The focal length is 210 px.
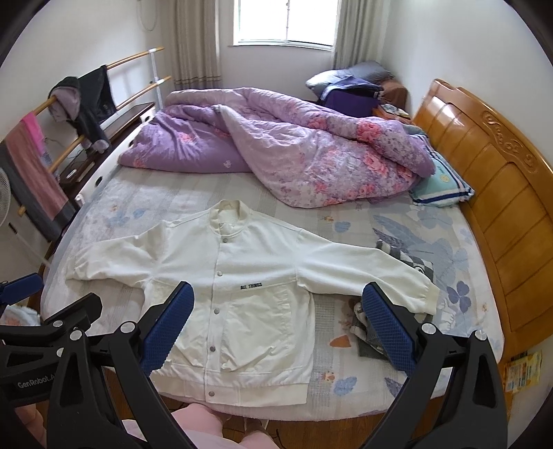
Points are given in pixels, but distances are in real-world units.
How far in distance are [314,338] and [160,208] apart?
0.750m

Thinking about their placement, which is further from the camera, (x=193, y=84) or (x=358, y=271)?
(x=193, y=84)

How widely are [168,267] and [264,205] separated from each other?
0.427 meters

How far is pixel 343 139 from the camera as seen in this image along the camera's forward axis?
34.84 inches

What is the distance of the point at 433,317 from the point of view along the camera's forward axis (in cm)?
53.4

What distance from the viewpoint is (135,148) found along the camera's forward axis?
94.3cm

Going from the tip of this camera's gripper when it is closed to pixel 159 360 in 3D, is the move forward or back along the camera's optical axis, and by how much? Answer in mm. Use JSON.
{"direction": "back", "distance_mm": 55}

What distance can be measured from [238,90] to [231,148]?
67.8 cm

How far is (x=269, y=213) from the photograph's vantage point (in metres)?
0.810

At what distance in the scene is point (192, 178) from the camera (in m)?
0.921

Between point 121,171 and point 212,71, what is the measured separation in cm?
244.9

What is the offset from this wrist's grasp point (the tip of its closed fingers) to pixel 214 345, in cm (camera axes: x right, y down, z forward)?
(-16.7, 28.7, 36.0)

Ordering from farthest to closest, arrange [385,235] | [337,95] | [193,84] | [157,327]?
1. [193,84]
2. [337,95]
3. [385,235]
4. [157,327]

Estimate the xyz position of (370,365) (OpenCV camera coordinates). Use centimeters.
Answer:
(26.6, 40.0, 46.4)

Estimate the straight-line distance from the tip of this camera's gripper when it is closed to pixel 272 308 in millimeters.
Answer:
487

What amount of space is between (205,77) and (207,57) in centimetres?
33.3

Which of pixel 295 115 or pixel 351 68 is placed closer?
pixel 295 115

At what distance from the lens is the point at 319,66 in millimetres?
2361

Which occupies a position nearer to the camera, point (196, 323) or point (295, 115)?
point (196, 323)

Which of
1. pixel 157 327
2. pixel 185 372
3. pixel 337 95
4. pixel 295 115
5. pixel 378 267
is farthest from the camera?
pixel 337 95

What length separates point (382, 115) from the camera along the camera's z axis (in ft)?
5.409

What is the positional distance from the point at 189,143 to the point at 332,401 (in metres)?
1.190

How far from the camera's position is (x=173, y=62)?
87.82 inches

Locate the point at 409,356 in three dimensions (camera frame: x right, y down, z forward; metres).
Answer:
(0.057, 0.057, 0.066)

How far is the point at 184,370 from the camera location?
0.430 m

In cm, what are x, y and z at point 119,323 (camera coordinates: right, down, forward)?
(-50.5, 31.9, 49.2)

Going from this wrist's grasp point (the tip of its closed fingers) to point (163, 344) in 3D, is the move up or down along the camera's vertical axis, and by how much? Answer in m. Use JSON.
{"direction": "down", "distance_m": 0.021}
